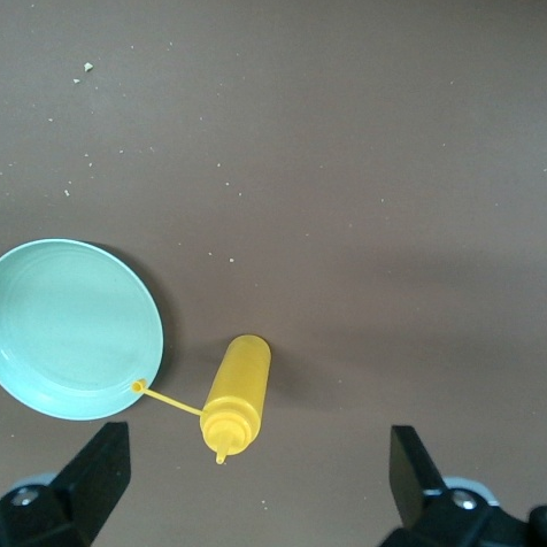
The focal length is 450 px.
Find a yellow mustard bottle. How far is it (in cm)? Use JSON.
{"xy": [230, 420], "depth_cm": 33.8}
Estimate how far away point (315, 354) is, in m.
0.479
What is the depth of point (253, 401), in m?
0.360
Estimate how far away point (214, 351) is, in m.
0.484
